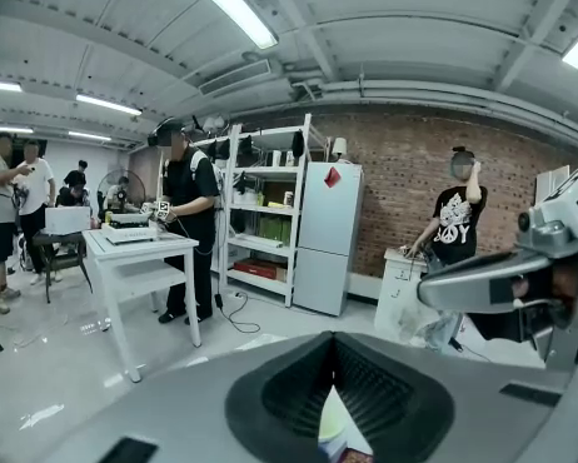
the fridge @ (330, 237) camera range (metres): 1.72
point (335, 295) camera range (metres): 1.74
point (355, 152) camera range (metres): 2.13
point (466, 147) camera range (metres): 1.46
